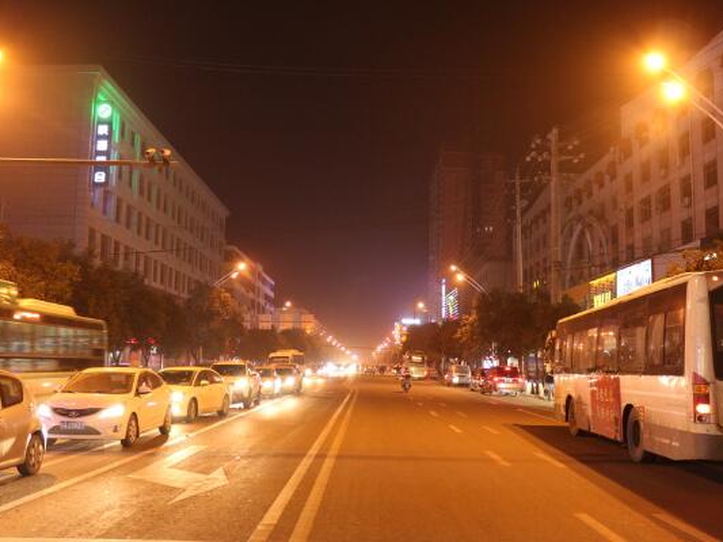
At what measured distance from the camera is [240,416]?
25059 mm

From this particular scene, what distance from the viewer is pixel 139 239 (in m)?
74.3

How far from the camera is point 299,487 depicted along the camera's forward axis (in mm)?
10900

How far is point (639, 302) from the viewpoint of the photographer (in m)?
14.6

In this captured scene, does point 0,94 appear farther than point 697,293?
Yes

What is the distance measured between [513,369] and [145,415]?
3578 centimetres

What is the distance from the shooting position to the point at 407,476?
12216 mm

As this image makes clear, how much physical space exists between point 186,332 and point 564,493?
53543 millimetres

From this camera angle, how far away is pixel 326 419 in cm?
2418

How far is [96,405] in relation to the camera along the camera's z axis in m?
15.4

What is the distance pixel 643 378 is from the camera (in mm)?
13724

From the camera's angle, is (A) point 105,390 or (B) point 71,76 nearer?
(A) point 105,390

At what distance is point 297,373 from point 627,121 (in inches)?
1282

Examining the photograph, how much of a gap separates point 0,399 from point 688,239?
4585 cm

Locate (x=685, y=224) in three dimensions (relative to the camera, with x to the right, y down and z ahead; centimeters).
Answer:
(1994, -288, 5010)

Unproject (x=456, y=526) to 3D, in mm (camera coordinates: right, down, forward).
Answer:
(975, 2625, 8405)

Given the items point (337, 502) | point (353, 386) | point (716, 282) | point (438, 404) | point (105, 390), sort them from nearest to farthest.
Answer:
point (337, 502) < point (716, 282) < point (105, 390) < point (438, 404) < point (353, 386)

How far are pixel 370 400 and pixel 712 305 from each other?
87.7ft

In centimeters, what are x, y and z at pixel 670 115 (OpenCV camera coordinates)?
(1976, -992, 5204)

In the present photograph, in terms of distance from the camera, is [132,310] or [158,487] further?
[132,310]

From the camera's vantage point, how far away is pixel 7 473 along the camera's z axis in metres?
12.1

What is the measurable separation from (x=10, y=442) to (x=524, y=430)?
1391 centimetres

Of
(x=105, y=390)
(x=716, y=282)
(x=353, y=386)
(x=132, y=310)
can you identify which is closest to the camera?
(x=716, y=282)
